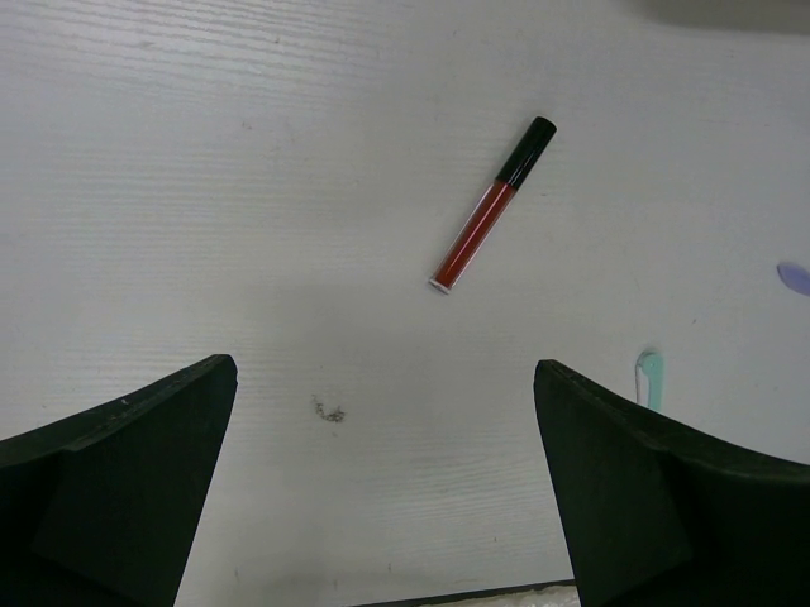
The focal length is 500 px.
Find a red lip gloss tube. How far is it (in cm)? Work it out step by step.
Location: (541, 132)
Edge pixels: (437, 287), (548, 120)
Size in pixels = √((548 − 437)² + (287 − 120)²) = 201 px
True size ≈ 10.3 cm
Depth = focal length × true size / size in pixels = 500 × 10.3 / 201 = 25.6 cm
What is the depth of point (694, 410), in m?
0.33
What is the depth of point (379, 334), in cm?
27.4
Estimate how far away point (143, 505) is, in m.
0.10
